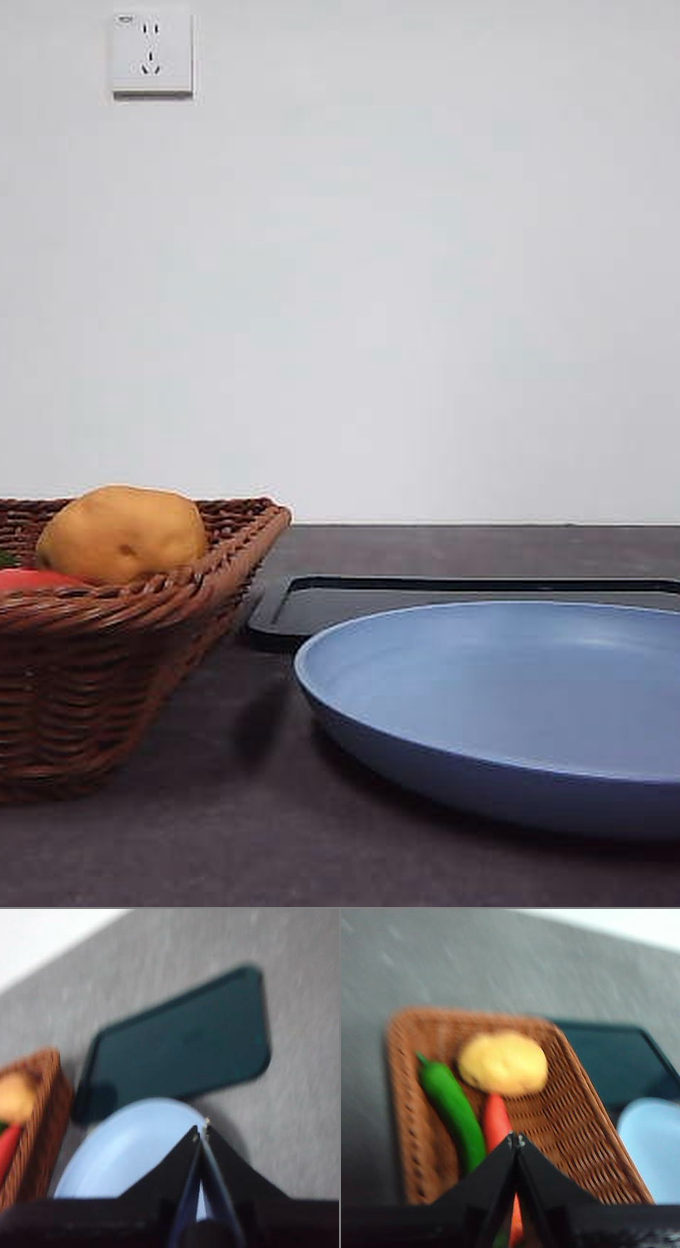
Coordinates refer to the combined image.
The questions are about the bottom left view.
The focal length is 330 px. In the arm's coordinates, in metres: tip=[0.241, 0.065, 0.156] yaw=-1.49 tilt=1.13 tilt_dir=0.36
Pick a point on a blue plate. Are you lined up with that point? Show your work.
Blue plate: pixel (125, 1147)
Spot straight below the gripper: (315, 1236)
Error right in the picture ≈ -0.171 m
Error up in the picture ≈ 0.099 m
Picture right, in the arm's axes = (cos(yaw), sin(yaw)) = (cos(-1.49), sin(-1.49)) = (0.081, -0.997)
Picture up, in the arm's axes = (-sin(yaw), cos(yaw)) = (0.997, 0.081)
Move = error right × picture right + error up × picture up = -0.171 × (0.081, -0.997) + 0.099 × (0.997, 0.081) = (0.085, 0.179) m
Goal = tip + move = (0.241, 0.065) + (0.085, 0.179) = (0.326, 0.244) m
Length of the move = √(0.085² + 0.179²) = 0.198 m
Lined up (within 0.02 m)? 0.198 ≥ 0.02, so no
